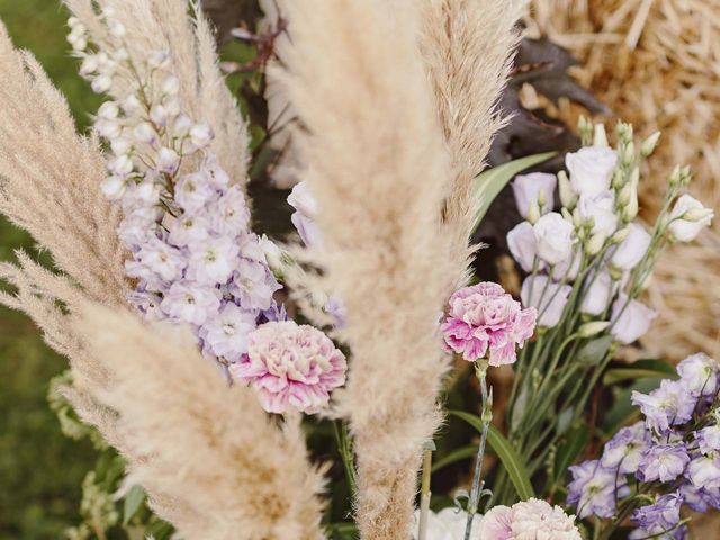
| grip width for the pink carnation @ column 290, row 367 (millimetres) | 62 |
| the white flower cluster @ column 177, row 206 breadth (millimetres) | 71 |
